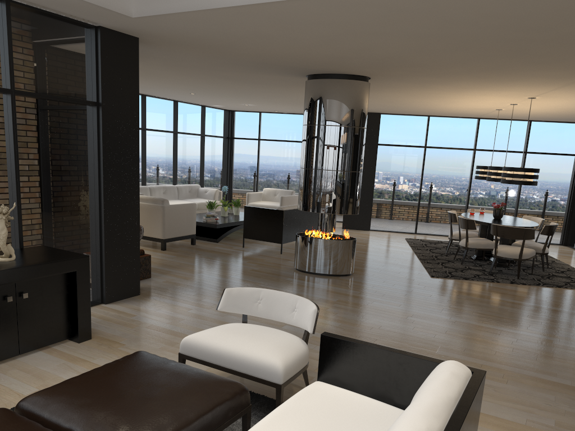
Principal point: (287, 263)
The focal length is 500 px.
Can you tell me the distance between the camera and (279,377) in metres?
2.94

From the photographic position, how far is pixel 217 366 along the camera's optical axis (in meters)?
3.16

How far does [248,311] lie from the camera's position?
365cm

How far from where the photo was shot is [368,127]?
11441mm

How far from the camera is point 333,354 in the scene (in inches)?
101

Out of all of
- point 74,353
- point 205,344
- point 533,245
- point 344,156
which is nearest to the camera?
point 205,344

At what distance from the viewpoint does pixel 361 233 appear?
11.4 m

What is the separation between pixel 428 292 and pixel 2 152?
16.5ft

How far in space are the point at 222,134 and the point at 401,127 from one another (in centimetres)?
460

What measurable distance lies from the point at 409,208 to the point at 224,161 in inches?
197

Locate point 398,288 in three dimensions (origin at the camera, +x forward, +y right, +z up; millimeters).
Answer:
(6646, 1494, -338)

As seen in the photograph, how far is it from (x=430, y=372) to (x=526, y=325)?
373 cm

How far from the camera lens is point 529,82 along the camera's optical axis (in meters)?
6.33

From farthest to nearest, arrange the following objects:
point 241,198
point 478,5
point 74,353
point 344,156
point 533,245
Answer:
point 241,198
point 533,245
point 344,156
point 74,353
point 478,5

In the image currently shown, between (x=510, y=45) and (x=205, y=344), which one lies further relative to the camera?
(x=510, y=45)

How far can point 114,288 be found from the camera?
531cm

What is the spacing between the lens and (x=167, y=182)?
11.5m

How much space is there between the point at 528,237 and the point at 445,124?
4.78 m

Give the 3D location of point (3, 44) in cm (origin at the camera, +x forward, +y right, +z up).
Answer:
(402, -231, 177)

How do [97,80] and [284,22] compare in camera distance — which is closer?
[284,22]

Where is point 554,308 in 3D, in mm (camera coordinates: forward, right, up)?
(6084, 3277, -565)

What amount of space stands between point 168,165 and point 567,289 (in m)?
8.44

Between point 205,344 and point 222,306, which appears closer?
point 205,344
